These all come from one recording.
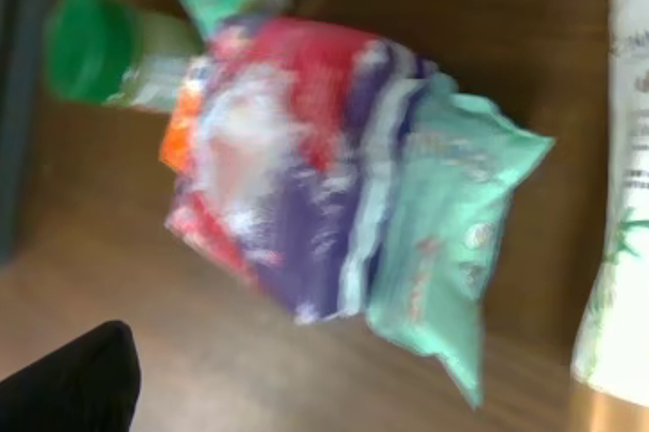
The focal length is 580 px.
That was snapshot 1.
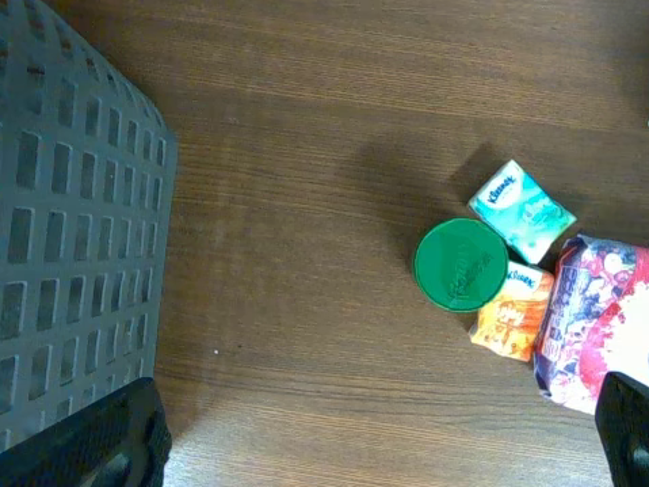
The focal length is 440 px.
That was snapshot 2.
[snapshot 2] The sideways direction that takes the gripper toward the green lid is right.
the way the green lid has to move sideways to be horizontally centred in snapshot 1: right.
